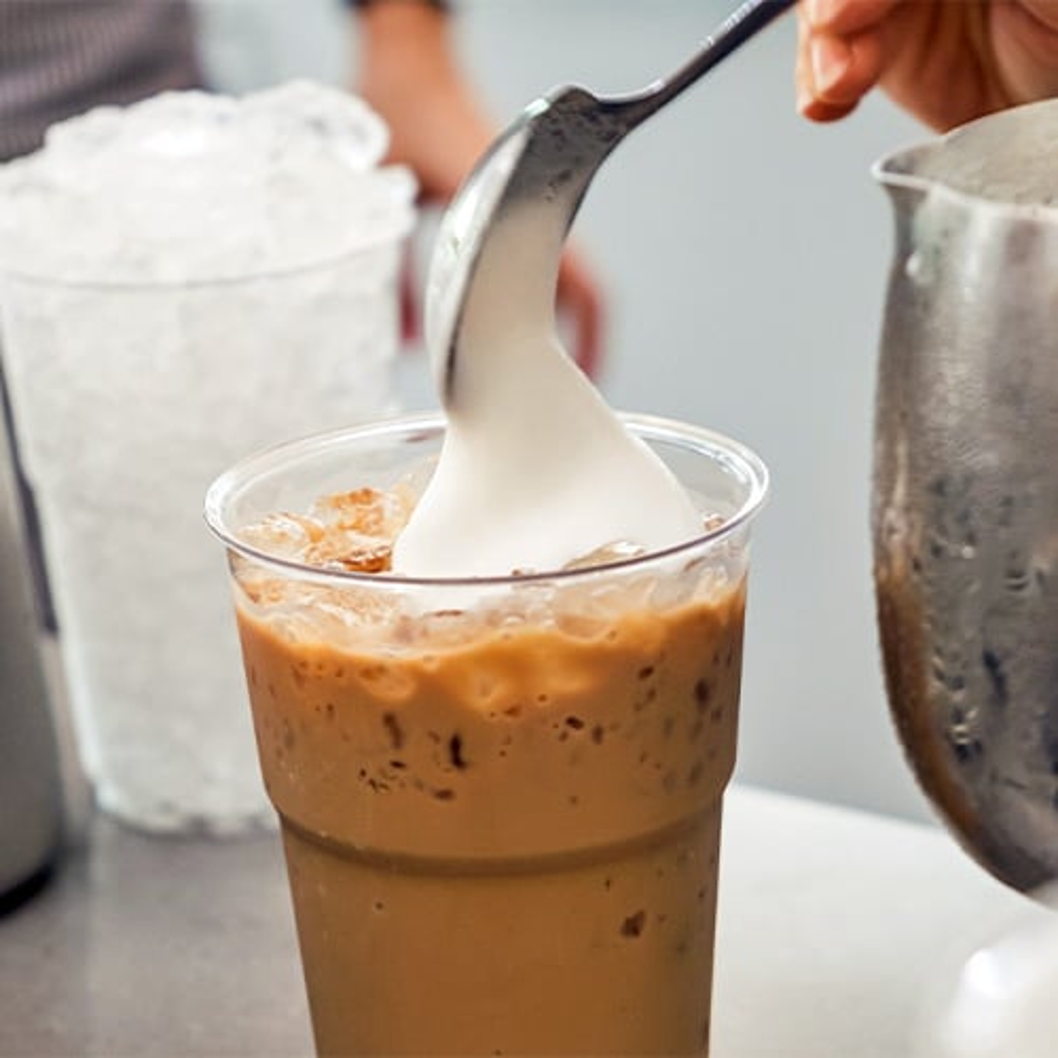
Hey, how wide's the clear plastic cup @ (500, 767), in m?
0.105 m
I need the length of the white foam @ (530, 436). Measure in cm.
5.7 cm
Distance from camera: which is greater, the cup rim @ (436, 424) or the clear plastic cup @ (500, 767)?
the cup rim
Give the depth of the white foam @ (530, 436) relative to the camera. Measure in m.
0.450 m
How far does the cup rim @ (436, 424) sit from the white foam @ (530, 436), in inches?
2.2 in
